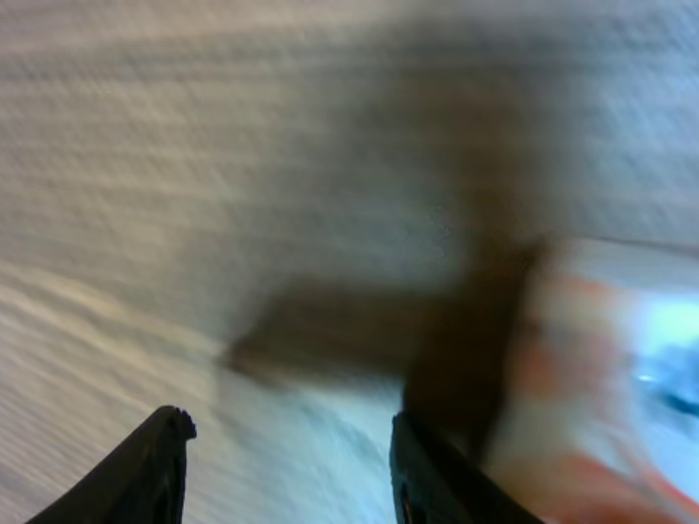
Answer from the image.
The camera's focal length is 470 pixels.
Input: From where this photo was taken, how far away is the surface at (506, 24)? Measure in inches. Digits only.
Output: 3.2
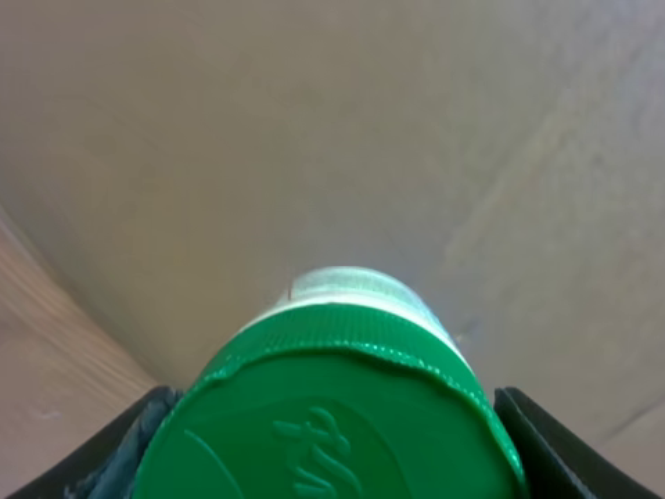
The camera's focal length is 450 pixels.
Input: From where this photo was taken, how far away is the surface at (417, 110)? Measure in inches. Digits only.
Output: 9.8
